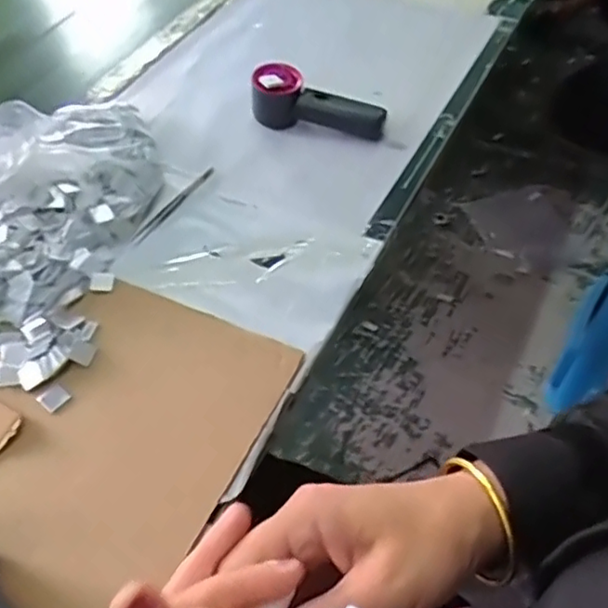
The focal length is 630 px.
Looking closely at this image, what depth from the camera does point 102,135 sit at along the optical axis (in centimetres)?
67.8

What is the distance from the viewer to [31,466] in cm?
49.7

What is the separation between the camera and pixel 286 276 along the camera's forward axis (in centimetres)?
59.9

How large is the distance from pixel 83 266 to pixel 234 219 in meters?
0.158

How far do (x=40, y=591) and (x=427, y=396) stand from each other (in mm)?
1000

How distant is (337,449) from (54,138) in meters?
0.828

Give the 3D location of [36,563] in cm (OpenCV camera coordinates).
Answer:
(-19.0, 18.5, 44.9)

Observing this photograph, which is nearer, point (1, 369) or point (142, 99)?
point (1, 369)

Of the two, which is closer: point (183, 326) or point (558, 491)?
point (558, 491)

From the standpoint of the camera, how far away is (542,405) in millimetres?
1289

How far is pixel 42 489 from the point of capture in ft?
1.596

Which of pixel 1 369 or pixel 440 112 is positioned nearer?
pixel 1 369

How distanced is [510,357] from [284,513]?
3.923 feet

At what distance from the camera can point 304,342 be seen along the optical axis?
1.786 feet

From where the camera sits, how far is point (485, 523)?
0.939ft

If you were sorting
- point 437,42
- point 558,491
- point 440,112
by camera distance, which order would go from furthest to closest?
point 437,42, point 440,112, point 558,491

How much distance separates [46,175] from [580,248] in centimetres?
129.7

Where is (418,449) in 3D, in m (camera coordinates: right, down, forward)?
(0.229, 0.290, 1.257)

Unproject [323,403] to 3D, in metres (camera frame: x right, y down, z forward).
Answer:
(0.041, 0.211, 1.344)

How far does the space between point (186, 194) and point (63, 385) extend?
0.823 ft

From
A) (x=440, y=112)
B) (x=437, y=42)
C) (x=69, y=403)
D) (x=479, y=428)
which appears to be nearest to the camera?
(x=69, y=403)

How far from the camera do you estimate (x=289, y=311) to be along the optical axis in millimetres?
572

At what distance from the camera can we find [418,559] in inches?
10.62
